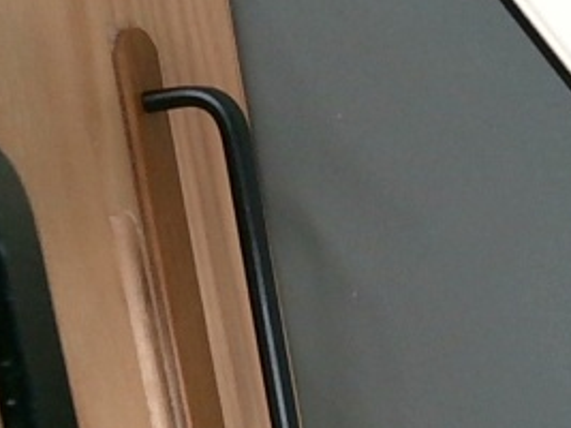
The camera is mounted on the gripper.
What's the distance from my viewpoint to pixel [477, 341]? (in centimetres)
about 40.1 centimetres
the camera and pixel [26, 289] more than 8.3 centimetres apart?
yes
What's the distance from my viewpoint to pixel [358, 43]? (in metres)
about 0.389 metres
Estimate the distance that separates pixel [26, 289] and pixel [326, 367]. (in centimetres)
about 30.6 centimetres
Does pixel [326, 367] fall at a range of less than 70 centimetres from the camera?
yes
